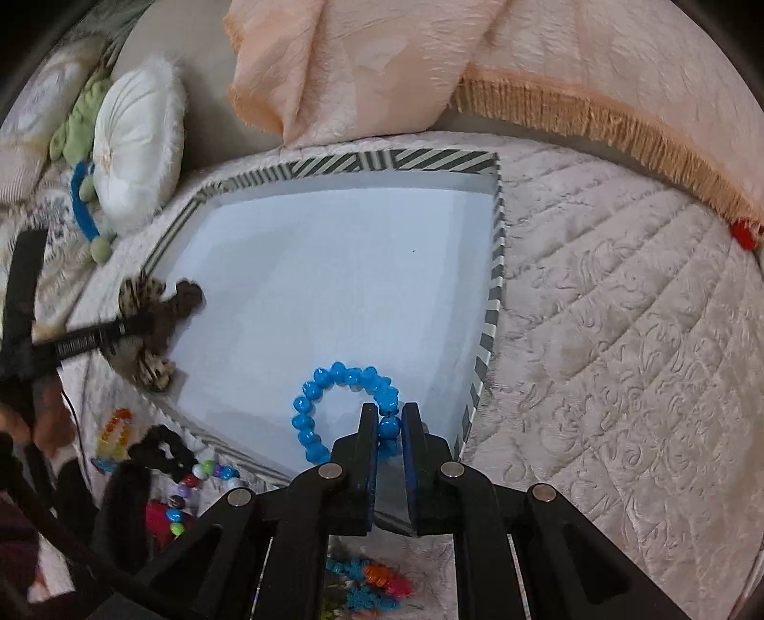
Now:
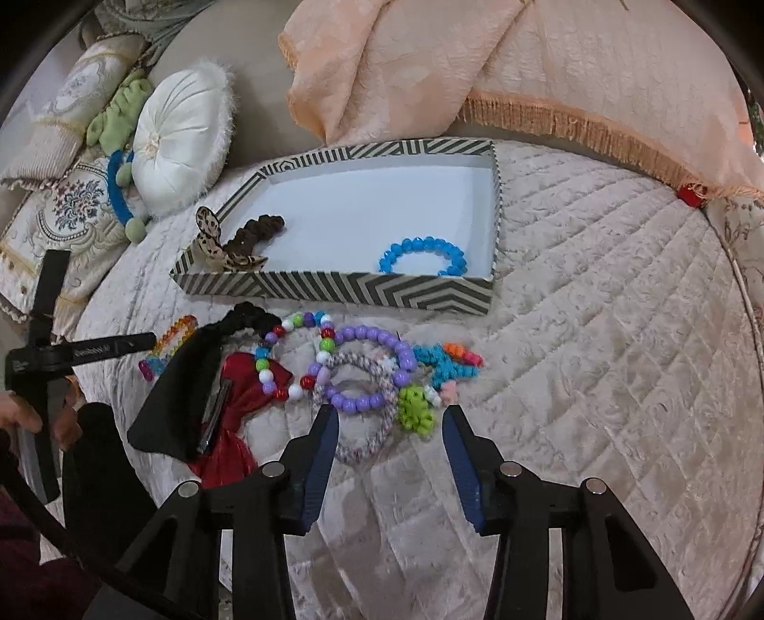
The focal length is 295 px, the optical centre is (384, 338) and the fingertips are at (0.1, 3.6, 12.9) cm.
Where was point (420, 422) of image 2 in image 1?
out of view
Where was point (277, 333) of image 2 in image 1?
[189, 484]
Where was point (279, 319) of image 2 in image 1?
[193, 458]
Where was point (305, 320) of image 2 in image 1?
[215, 472]
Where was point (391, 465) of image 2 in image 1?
out of view
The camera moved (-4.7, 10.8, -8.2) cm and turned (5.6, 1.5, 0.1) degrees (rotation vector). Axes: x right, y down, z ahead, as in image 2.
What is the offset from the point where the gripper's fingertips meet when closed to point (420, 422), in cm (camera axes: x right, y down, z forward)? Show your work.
In image 1: out of view, so can't triangulate
Estimated depth ≈ 15.0 cm
Right of the camera = (x − centre x) × depth / focal length = (420 − 384) × 15.0 / 295 = 1.8 cm
Down from the camera = (y − centre y) × depth / focal length = (422 − 338) × 15.0 / 295 = 4.3 cm
From the fingertips = (right, down, depth) − fingertips = (1.8, 4.3, 15.0) − (0.1, 3.6, 12.9) = (1.7, 0.7, 2.1) cm
Would the fingertips close on that exact spot? no
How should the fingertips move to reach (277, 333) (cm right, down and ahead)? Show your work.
In image 1: (189, 484)
Lens distortion: too large to triangulate
Estimated depth ≈ 20.6 cm
Right of the camera ≈ -7.8 cm
Down from the camera ≈ -0.4 cm
From the fingertips = (right, down, depth) − fingertips = (-7.8, -0.4, 20.6) − (0.1, 3.6, 12.9) = (-7.9, -4.0, 7.7) cm
Would the fingertips close on that exact spot? no
